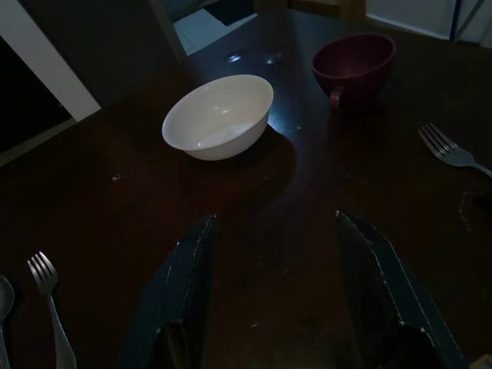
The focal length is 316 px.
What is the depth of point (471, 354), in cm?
20.6
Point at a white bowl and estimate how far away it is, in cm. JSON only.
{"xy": [219, 116], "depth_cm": 45.2}
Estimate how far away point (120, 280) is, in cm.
32.6
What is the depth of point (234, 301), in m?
0.277
